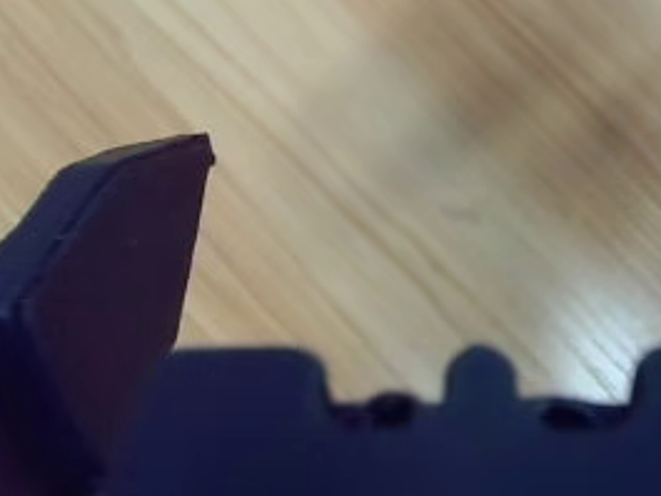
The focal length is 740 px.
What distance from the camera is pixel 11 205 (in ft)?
0.937

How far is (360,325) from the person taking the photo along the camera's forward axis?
25.7 cm

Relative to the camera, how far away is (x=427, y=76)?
249 mm

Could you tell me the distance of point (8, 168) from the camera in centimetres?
28.7

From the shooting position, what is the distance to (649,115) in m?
0.232

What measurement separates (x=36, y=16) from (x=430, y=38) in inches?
5.60

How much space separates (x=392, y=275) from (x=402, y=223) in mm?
18

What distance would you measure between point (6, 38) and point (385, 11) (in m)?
0.137

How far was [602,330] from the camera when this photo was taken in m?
0.237

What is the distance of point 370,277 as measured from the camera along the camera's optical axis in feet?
0.839

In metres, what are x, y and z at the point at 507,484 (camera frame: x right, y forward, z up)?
(0.011, 0.049, -0.015)

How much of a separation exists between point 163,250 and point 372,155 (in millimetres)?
152

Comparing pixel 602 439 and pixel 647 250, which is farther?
pixel 647 250

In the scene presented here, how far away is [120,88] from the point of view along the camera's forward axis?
276 millimetres

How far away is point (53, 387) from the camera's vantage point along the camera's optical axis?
84 millimetres

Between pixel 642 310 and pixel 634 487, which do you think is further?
pixel 642 310

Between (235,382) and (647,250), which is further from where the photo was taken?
(647,250)

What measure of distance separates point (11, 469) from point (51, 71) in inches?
8.87

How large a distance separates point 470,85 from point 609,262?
7.6 centimetres

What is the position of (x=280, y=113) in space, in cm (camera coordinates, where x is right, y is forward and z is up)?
(-1.7, 26.2, 4.7)

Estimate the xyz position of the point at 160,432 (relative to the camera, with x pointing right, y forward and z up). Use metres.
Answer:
(-0.012, 0.057, -0.013)
